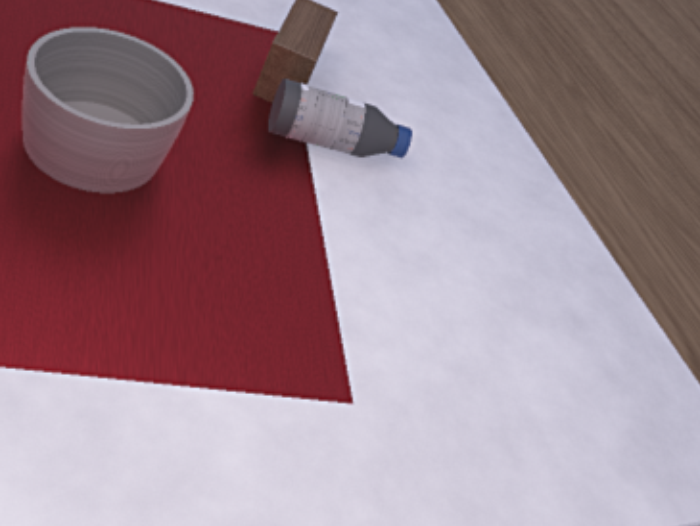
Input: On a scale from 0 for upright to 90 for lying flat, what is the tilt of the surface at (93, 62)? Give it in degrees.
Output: 6
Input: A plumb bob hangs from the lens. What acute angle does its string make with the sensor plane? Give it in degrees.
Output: 40
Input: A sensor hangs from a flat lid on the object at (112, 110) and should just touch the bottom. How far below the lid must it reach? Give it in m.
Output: 0.065
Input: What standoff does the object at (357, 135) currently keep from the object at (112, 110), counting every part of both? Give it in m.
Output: 0.102
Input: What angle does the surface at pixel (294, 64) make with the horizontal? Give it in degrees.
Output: 89
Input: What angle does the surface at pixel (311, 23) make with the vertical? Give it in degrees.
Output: 90
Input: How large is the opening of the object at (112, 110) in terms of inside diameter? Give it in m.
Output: 0.114
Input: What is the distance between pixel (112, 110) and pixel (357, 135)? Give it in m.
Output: 0.215
